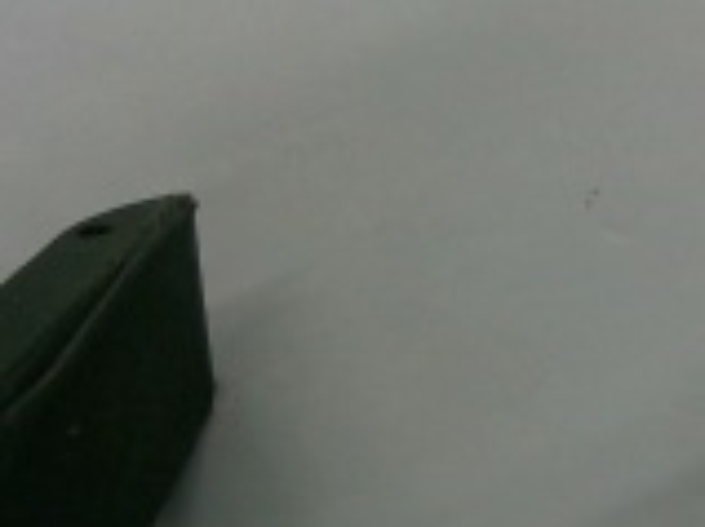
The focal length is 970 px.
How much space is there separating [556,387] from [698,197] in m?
0.029

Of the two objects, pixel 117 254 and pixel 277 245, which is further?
pixel 277 245

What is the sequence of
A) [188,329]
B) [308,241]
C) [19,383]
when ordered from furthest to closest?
[308,241] → [188,329] → [19,383]

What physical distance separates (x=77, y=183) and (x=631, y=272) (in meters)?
0.066

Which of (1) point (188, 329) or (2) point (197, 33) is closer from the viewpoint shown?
(1) point (188, 329)

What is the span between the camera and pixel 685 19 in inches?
4.70

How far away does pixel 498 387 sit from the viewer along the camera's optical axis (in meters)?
0.103

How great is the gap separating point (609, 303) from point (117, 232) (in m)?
0.054

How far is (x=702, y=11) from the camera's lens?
12.0cm

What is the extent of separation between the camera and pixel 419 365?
4.16 inches

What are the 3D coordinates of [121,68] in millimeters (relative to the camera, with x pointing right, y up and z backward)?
(-29, 25, -127)

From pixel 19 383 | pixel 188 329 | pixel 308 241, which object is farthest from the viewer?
pixel 308 241

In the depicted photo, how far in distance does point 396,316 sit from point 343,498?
0.066 ft

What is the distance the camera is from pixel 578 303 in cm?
10.6

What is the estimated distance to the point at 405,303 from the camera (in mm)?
109

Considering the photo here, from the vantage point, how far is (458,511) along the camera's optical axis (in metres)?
0.099

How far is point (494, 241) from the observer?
0.110 metres

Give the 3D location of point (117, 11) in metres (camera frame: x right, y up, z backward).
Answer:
(-0.030, 0.034, -0.131)

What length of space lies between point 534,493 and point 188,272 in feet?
0.135

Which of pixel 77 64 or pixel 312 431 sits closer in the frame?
pixel 312 431

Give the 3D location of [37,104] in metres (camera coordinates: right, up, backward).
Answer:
(-0.039, 0.020, -0.126)

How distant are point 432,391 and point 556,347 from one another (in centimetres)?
1.4

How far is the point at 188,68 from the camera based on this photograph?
0.412 feet
